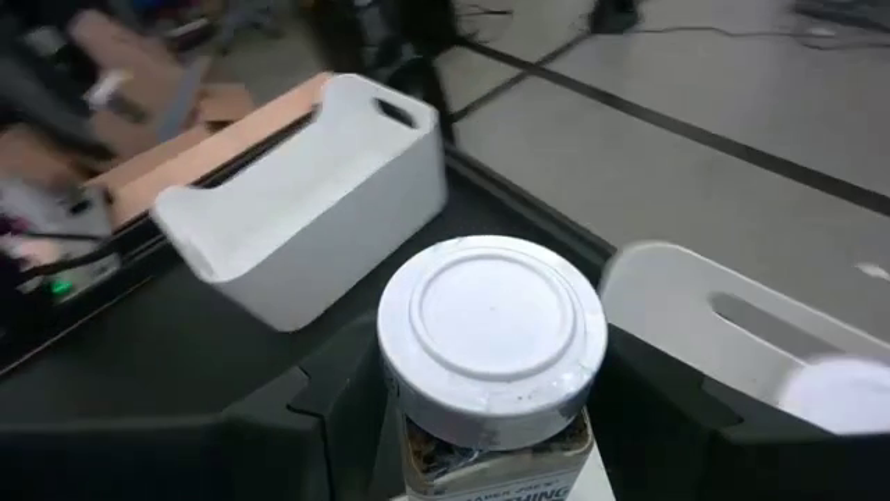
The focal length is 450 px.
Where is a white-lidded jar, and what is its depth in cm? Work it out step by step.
Location: (492, 320)
Edge pixels: (380, 343), (605, 343)
Size in pixels = 605 - 380 = 225 px
Actual size ~ 4.2 cm
Depth = focal length * actual size / size in pixels = 450 * 4.2 / 225 = 8.4 cm
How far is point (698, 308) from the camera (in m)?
0.208
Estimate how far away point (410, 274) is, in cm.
9.7
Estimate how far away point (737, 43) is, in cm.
181.7
